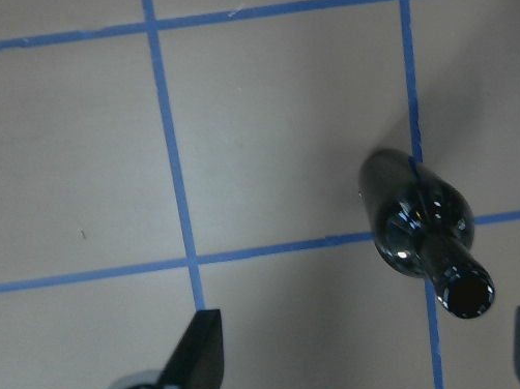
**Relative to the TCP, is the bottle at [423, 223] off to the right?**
Yes.

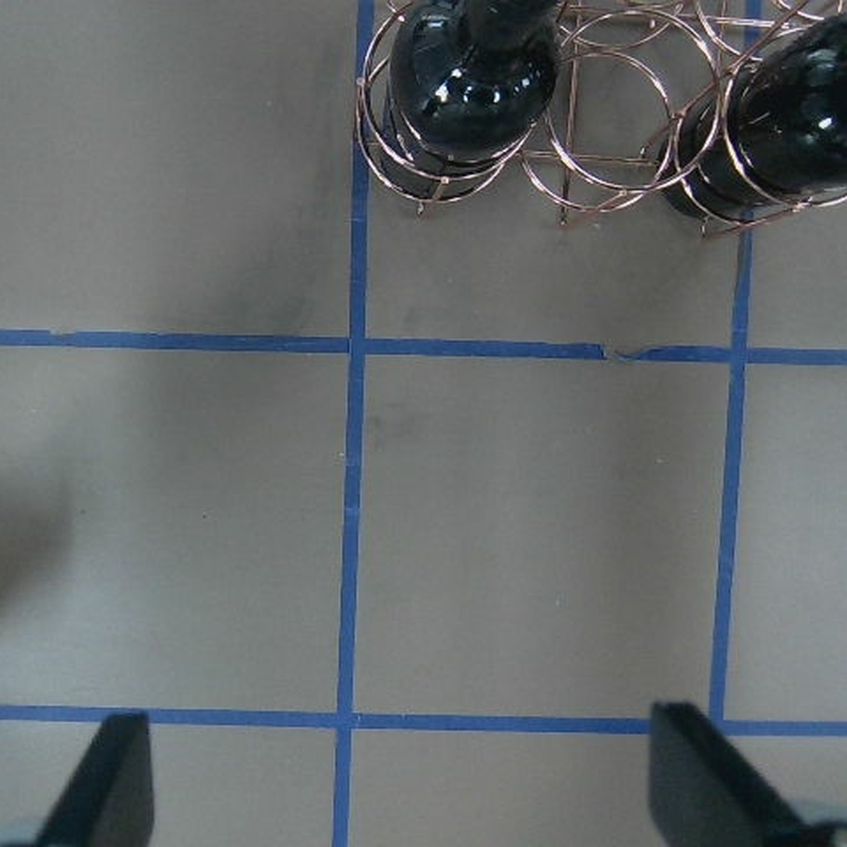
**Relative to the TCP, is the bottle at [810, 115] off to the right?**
Yes.

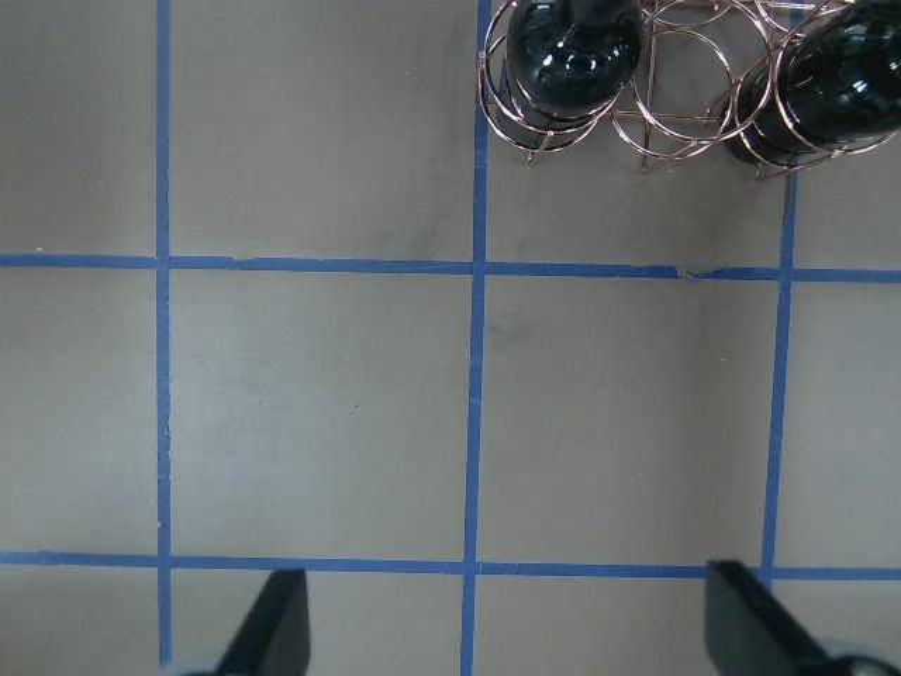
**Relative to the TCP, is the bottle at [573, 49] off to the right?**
Yes.

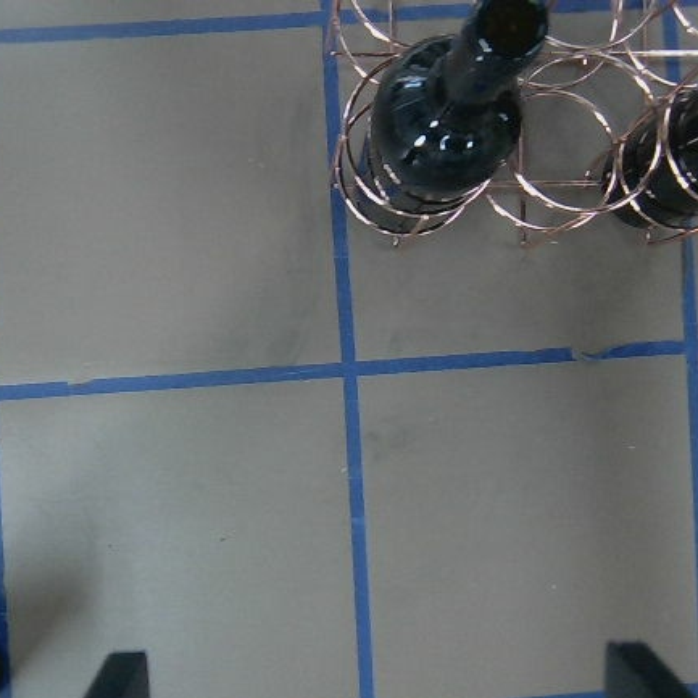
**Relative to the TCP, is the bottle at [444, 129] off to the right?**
Yes.

